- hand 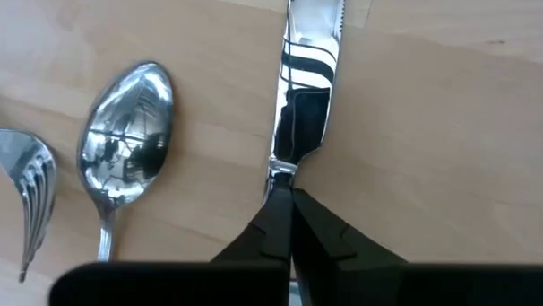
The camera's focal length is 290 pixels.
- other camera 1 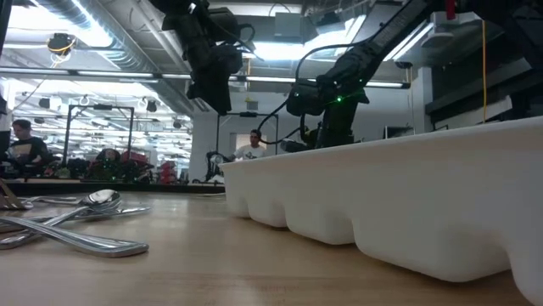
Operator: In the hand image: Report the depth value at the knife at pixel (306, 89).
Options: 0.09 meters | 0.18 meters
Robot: 0.09 meters
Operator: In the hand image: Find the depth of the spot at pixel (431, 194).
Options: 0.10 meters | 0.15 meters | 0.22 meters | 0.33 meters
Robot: 0.10 meters
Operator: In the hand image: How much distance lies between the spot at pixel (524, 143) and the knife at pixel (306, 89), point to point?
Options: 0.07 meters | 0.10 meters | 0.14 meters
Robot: 0.07 meters
